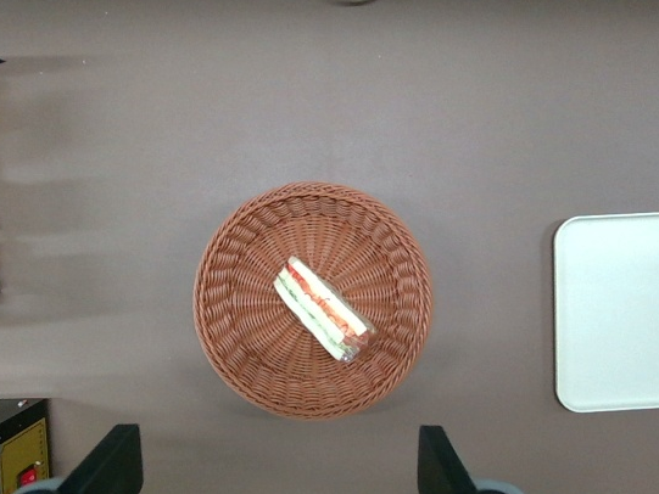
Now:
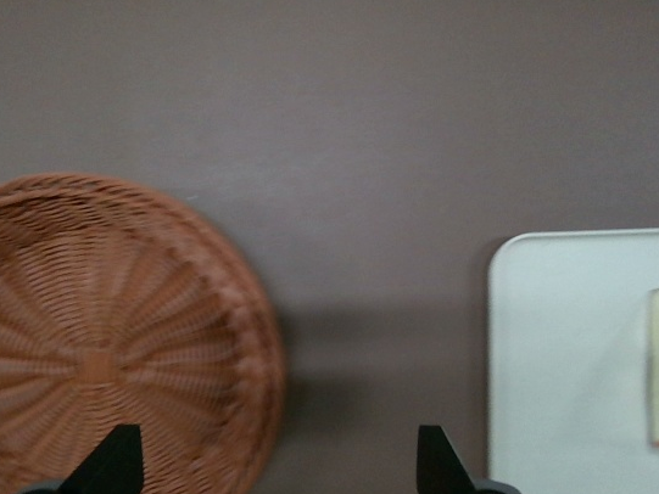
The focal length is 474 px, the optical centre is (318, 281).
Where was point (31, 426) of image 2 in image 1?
[268, 338]
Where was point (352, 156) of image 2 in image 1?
[467, 170]
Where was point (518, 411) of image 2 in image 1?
[574, 333]
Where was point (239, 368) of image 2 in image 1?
[399, 301]
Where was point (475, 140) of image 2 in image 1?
[544, 159]
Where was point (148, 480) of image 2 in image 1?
[336, 373]
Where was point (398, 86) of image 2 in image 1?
[496, 126]
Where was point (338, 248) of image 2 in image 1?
[457, 227]
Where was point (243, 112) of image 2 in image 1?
[399, 144]
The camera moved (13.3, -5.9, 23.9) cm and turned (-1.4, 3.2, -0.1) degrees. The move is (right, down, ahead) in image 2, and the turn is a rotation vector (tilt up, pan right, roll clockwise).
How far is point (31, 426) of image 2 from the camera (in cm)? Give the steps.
Match in image 1: (268, 338)
Lens distortion: small
Corrected for the turn = (268, 338) rotated by (1.4, -3.2, 0.1) degrees = (241, 327)
Shift in x = 241 − 31 = 210 px
Pixels from centre = 241 − 318 = -77 px
Depth = (focal length × move right − pixels from centre × move ahead) ÷ shift = (474 × 13.3 − (-77) × 23.9) ÷ 210 = (6304.2 − (-1840.3)) ÷ 210 = 8144.5 ÷ 210 = 38.8 cm
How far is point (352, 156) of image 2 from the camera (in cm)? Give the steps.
Match in image 1: (467, 170)
Lens distortion: small
Corrected for the turn = (467, 170) rotated by (1.4, -3.2, 0.1) degrees = (439, 160)
Shift in x = 439 − 352 = 87 px
Pixels from centre = 439 − 318 = 121 px
Depth = (focal length × move right − pixels from centre × move ahead) ÷ shift = (474 × 13.3 − 121 × 23.9) ÷ 87 = (6304.2 − 2891.9) ÷ 87 = 3412.3 ÷ 87 = 39.2 cm
